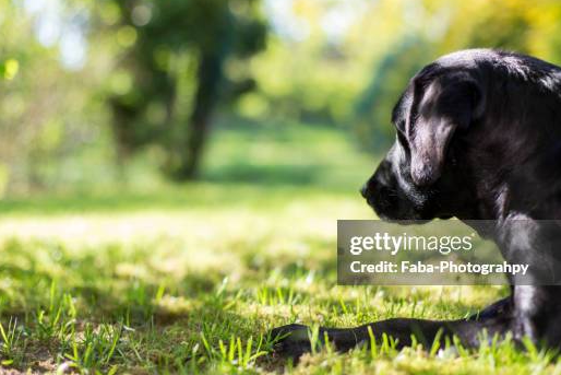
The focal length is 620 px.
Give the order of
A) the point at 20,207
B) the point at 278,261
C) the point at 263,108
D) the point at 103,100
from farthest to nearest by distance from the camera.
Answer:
the point at 263,108
the point at 103,100
the point at 20,207
the point at 278,261

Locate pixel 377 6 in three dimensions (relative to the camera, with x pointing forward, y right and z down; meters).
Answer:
(26.80, 4.22, -7.91)

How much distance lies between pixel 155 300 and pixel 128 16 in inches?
492

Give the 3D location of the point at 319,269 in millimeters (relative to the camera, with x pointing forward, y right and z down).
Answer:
(4233, 266, 561)

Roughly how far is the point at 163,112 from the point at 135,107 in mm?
1058

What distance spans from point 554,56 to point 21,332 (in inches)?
170

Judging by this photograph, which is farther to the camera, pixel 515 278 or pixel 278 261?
pixel 278 261

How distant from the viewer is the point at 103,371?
7.16 ft

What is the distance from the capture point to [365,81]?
3881 centimetres

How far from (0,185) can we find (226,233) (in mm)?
6875

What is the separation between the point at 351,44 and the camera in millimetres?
41198

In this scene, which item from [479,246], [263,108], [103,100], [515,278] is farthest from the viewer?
[263,108]

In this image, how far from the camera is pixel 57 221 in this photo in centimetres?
705

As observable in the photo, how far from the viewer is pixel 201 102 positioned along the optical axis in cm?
1667

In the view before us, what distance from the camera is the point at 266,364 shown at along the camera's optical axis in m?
2.17

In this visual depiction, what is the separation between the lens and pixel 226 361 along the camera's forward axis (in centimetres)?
212

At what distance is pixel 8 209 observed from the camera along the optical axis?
8.30 metres

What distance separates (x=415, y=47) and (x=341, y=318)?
2372cm

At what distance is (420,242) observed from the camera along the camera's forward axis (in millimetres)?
4093

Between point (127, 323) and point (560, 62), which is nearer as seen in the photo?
point (127, 323)

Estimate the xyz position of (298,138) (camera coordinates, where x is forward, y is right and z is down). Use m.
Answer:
(33.06, 0.97, -2.64)

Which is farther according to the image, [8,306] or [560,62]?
[560,62]

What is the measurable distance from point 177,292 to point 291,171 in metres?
18.6
